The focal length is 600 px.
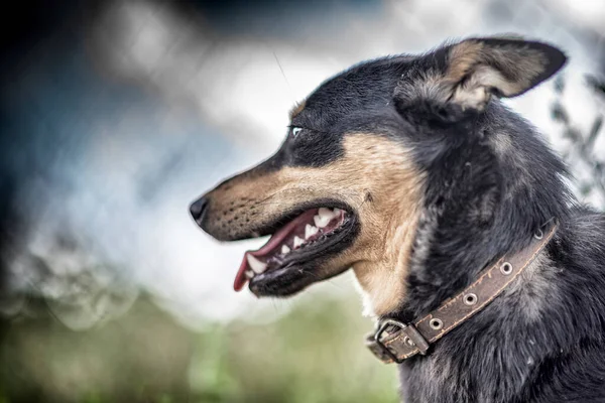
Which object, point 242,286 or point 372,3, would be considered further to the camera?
point 372,3

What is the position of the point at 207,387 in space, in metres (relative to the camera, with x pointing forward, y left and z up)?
(3.45, 0.55, -1.07)

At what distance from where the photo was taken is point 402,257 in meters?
2.40

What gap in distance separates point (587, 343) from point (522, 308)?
0.23 metres

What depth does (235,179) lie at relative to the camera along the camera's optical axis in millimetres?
2785

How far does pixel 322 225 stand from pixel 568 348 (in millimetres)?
1093

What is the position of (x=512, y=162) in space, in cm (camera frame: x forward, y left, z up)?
(226, -79, 15)

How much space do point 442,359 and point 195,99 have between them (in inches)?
122

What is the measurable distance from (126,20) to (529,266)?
356cm

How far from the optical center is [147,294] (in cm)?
459

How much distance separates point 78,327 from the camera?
4.44 meters

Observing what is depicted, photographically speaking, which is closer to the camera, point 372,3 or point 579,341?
point 579,341

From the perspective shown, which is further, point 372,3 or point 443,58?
point 372,3

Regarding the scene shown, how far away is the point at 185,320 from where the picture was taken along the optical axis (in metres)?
4.70

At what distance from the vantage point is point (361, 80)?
2.63 m

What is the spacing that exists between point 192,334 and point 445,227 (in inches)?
118

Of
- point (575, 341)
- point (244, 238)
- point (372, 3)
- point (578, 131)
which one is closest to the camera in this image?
point (575, 341)

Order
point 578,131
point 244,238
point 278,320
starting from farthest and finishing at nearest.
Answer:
point 278,320 → point 578,131 → point 244,238

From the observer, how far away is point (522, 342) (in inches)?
81.4

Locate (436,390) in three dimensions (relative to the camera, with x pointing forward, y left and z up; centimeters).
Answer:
(221, -49, -70)

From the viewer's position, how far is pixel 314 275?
2604 millimetres

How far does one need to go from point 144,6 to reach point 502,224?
3409mm

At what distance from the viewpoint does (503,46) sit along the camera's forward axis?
2.16m
